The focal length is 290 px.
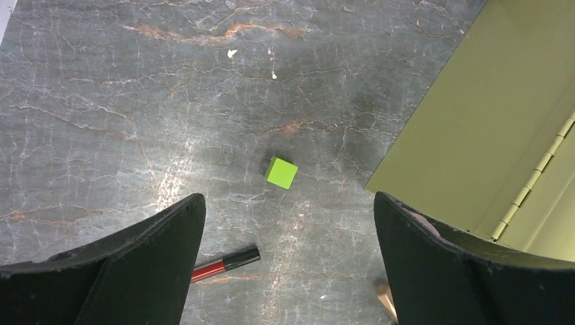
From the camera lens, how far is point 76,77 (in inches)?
10.54

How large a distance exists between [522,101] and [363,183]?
16.7cm

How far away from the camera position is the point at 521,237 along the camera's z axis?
0.162 meters

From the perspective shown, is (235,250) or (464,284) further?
(235,250)

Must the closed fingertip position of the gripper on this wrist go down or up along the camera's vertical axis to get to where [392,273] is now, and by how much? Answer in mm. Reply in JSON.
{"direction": "down", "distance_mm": 27}

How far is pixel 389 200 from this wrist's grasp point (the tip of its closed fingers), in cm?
4.9

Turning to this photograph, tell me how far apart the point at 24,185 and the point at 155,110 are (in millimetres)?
136

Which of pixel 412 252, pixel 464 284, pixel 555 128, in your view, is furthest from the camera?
pixel 555 128

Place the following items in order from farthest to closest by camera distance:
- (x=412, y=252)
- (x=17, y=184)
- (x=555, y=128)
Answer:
1. (x=17, y=184)
2. (x=555, y=128)
3. (x=412, y=252)

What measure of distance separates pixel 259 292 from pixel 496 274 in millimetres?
302

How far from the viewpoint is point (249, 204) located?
12.33 inches

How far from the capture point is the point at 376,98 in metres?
0.331

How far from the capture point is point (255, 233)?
31.8cm

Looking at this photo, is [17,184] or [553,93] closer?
[553,93]

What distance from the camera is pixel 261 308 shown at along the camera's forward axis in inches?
12.91

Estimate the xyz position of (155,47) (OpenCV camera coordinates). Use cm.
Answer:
(-13.1, -11.2, 27.9)

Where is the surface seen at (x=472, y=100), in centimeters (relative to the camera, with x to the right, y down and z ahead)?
(16.5, -5.8, 26.7)

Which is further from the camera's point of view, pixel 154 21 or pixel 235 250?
pixel 235 250

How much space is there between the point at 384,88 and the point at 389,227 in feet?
0.803

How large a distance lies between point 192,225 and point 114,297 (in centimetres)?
5.6

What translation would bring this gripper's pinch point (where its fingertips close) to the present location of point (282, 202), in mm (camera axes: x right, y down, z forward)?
(-9, 25, 171)

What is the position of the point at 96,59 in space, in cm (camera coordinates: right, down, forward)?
(-18.2, -9.6, 26.9)

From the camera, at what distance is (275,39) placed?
0.989 feet

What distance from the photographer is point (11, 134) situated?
26.1cm

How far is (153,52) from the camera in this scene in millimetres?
279

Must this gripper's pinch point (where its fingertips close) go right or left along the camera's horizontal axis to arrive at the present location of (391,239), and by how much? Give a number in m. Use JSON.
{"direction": "right", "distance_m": 0.044}

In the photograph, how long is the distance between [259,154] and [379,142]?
13.8 centimetres
